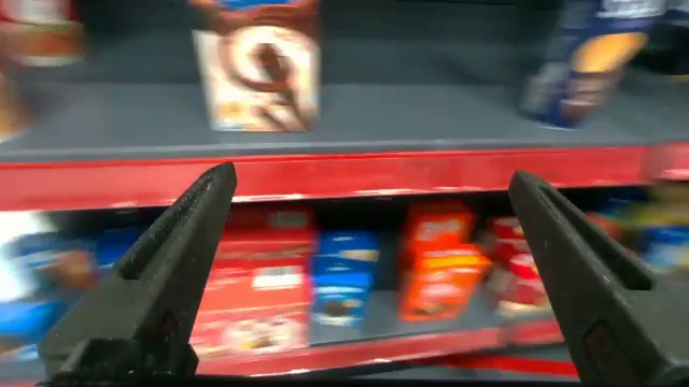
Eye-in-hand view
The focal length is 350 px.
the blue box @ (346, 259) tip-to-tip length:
16.6 cm
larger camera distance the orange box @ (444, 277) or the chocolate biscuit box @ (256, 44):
the orange box
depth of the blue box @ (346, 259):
58.5 cm
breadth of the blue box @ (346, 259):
9.4 cm
